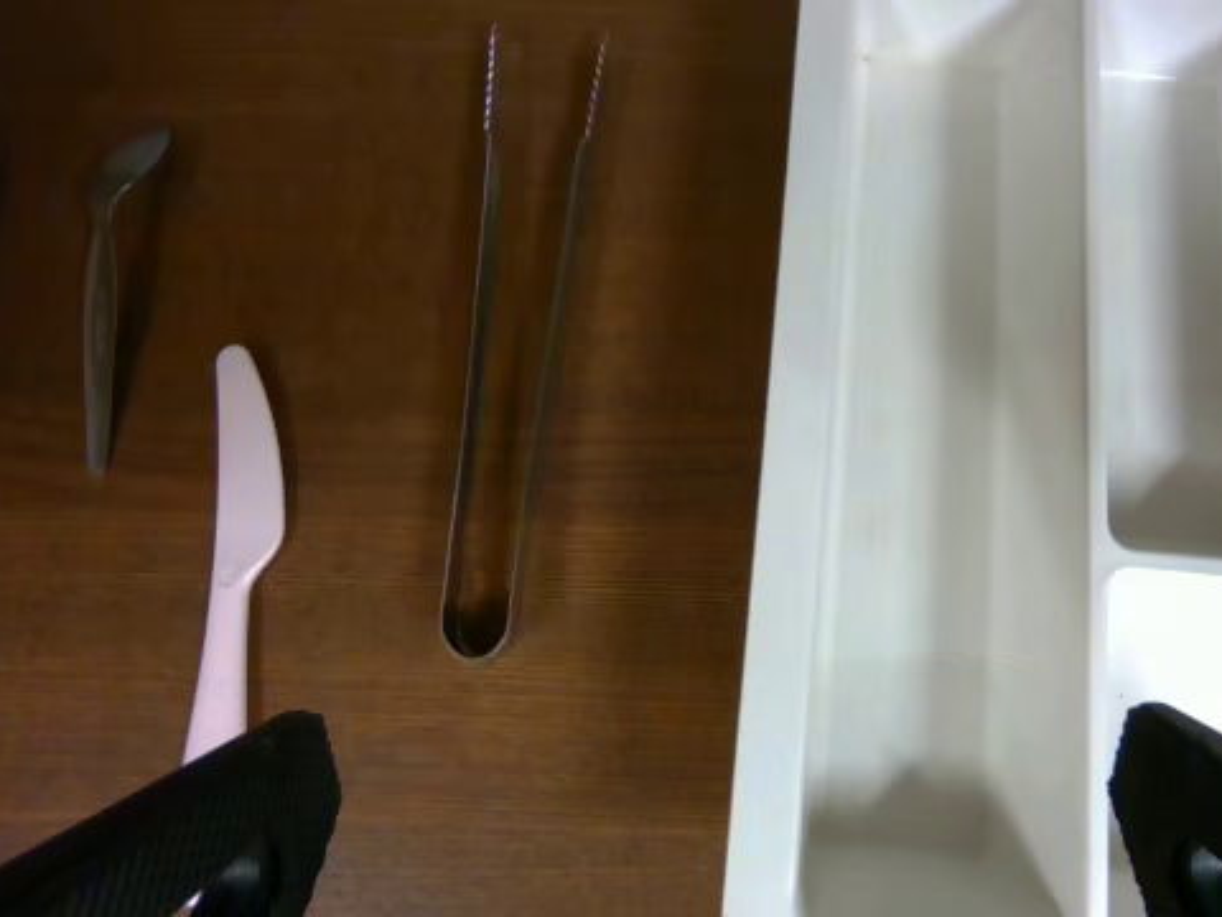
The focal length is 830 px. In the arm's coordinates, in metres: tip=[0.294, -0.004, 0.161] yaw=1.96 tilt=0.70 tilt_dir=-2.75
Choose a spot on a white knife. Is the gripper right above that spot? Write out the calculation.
White knife: pixel (250, 526)
Spot straight below the gripper: (725, 699)
Gap right in the picture ≈ -0.156 m
Gap up in the picture ≈ 0.052 m
Picture right, in the arm's axes = (cos(yaw), sin(yaw)) = (cos(1.96), sin(1.96)) = (-0.379, 0.925)
Picture up, in the arm's axes = (-sin(yaw), cos(yaw)) = (-0.925, -0.379)
Move = gap right * picture right + gap up * picture up = -0.156 * (-0.379, 0.925) + 0.052 * (-0.925, -0.379) = (0.011, -0.164) m
New position = tip + move = (0.294, -0.004) + (0.011, -0.164) = (0.305, -0.168) m
Length of the move = sqrt(0.011^2 + (-0.164)^2) = 0.164 m
Lined up (within 0.02 m)? 0.164 >= 0.02, so no
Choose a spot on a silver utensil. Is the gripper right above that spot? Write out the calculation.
Silver utensil: pixel (136, 156)
Spot straight below the gripper: (725, 699)
Gap right in the picture ≈ -0.217 m
Gap up in the picture ≈ 0.187 m
Picture right, in the arm's axes = (cos(yaw), sin(yaw)) = (cos(1.96), sin(1.96)) = (-0.379, 0.925)
Picture up, in the arm's axes = (-sin(yaw), cos(yaw)) = (-0.925, -0.379)
Move = gap right * picture right + gap up * picture up = -0.217 * (-0.379, 0.925) + 0.187 * (-0.925, -0.379) = (-0.091, -0.272) m
New position = tip + move = (0.294, -0.004) + (-0.091, -0.272) = (0.203, -0.276) m
Length of the move = sqrt((-0.091)^2 + (-0.272)^2) = 0.287 m
Lined up (within 0.02 m)? 0.287 >= 0.02, so no
